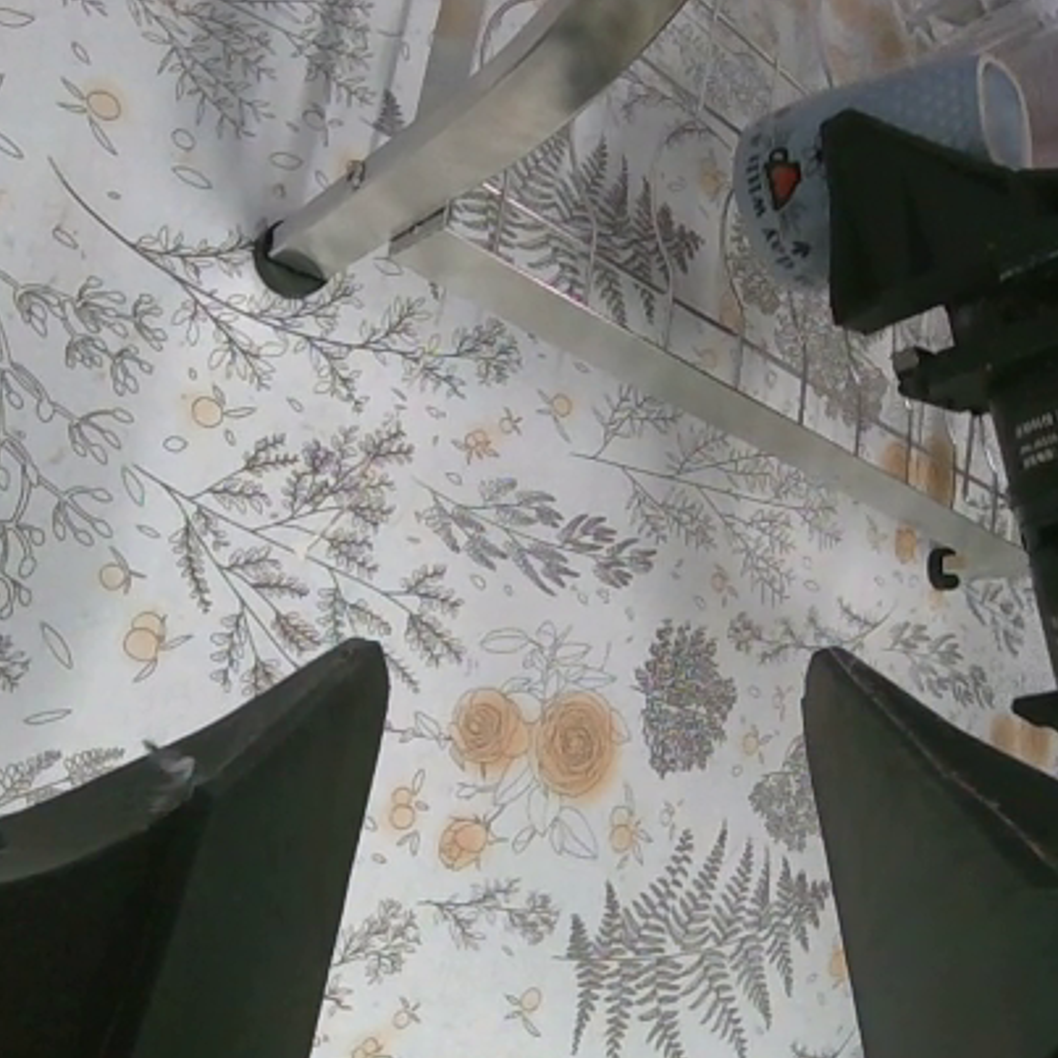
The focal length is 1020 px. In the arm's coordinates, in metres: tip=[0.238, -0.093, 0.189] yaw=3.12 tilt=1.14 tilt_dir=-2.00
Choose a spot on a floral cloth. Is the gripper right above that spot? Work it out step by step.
Floral cloth: pixel (85, 484)
Going straight down, the gripper lands at: (163, 659)
Gap right in the image ~ -0.023 m
Gap up in the image ~ 0.048 m
Image right, in the arm's axes = (cos(yaw), sin(yaw)) = (cos(3.12), sin(3.12)) = (-1.000, 0.022)
Image up, in the arm's axes = (-sin(yaw), cos(yaw)) = (-0.022, -1.000)
Move = gap right * image right + gap up * image up = -0.023 * (-1.000, 0.022) + 0.048 * (-0.022, -1.000) = (0.022, -0.049) m
Goal = tip + move = (0.238, -0.093) + (0.022, -0.049) = (0.260, -0.142) m
Length of the move = sqrt(0.022**2 + (-0.049)**2) = 0.054 m
Lined up (within 0.02 m)? 0.054 >= 0.02, so no
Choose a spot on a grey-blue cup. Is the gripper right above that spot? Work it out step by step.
Grey-blue cup: pixel (959, 103)
Going straight down, the gripper lands at: (163, 659)
Gap right in the image ~ 0.188 m
Gap up in the image ~ 0.175 m
Image right, in the arm's axes = (cos(yaw), sin(yaw)) = (cos(3.12), sin(3.12)) = (-1.000, 0.022)
Image up, in the arm's axes = (-sin(yaw), cos(yaw)) = (-0.022, -1.000)
Move = gap right * image right + gap up * image up = 0.188 * (-1.000, 0.022) + 0.175 * (-0.022, -1.000) = (-0.192, -0.171) m
Goal = tip + move = (0.238, -0.093) + (-0.192, -0.171) = (0.046, -0.264) m
Length of the move = sqrt((-0.192)**2 + (-0.171)**2) = 0.257 m
Lined up (within 0.02 m)? 0.257 >= 0.02, so no
